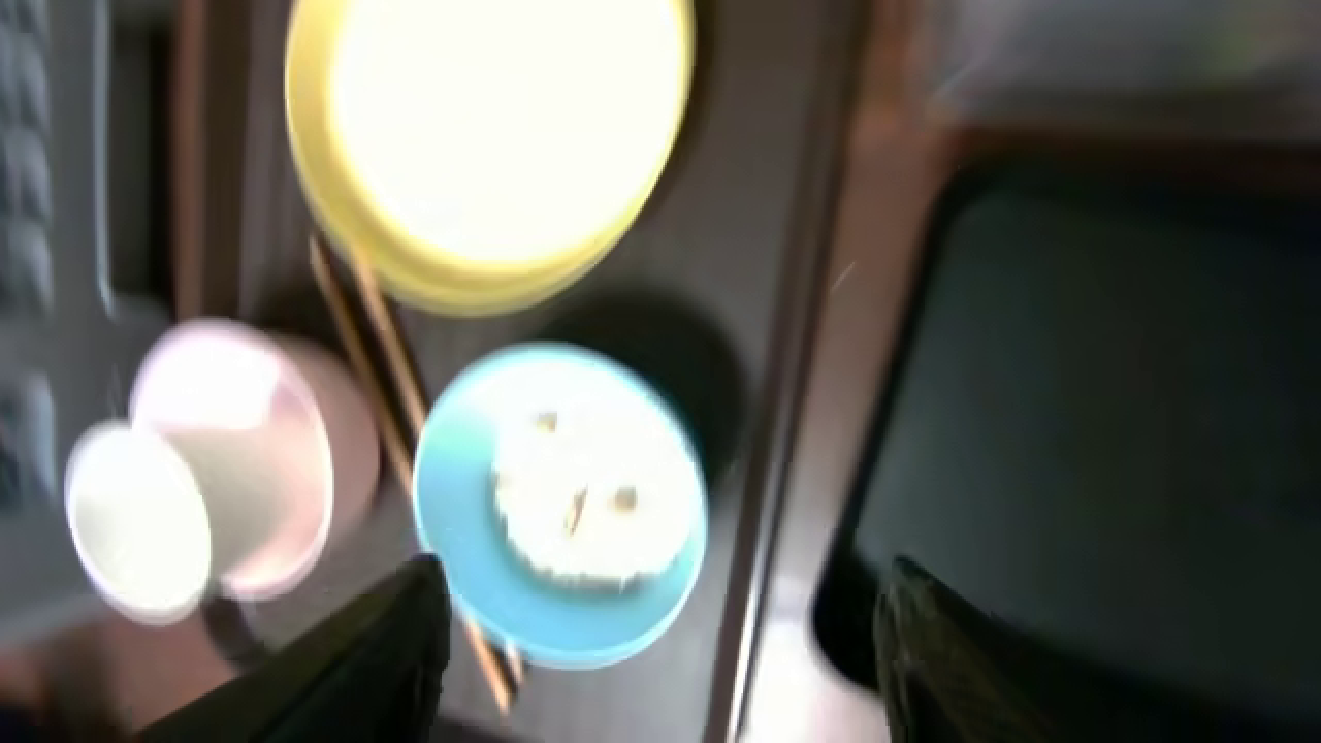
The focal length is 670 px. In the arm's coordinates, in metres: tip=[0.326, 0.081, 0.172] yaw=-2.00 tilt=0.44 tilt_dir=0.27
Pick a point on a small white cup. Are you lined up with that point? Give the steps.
Small white cup: at (133, 514)
Going straight down, the gripper lands at: (787, 416)
Error right in the image ≈ -0.240 m
Error up in the image ≈ -0.038 m
Image right, in the arm's axes = (cos(yaw), sin(yaw)) = (cos(-2.00), sin(-2.00)) = (-0.416, -0.909)
Image up, in the arm's axes = (-sin(yaw), cos(yaw)) = (0.909, -0.416)
Move = error right × image right + error up × image up = -0.240 × (-0.416, -0.909) + (-0.038) × (0.909, -0.416) = (0.065, 0.234) m
Goal = tip + move = (0.326, 0.081) + (0.065, 0.234) = (0.391, 0.315) m
Distance to move = √(0.065² + 0.234²) = 0.243 m
Lined up (within 0.02 m)? 0.243 ≥ 0.02, so no
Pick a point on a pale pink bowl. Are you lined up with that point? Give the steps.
Pale pink bowl: at (285, 442)
Going straight down, the gripper lands at: (787, 416)
Error right in the image ≈ -0.209 m
Error up in the image ≈ -0.017 m
Image right, in the arm's axes = (cos(yaw), sin(yaw)) = (cos(-2.00), sin(-2.00)) = (-0.416, -0.909)
Image up, in the arm's axes = (-sin(yaw), cos(yaw)) = (0.909, -0.416)
Move = error right × image right + error up × image up = -0.209 × (-0.416, -0.909) + (-0.017) × (0.909, -0.416) = (0.071, 0.197) m
Goal = tip + move = (0.326, 0.081) + (0.071, 0.197) = (0.397, 0.278) m
Distance to move = √(0.071² + 0.197²) = 0.209 m
Lined up (within 0.02 m)? 0.209 ≥ 0.02, so no
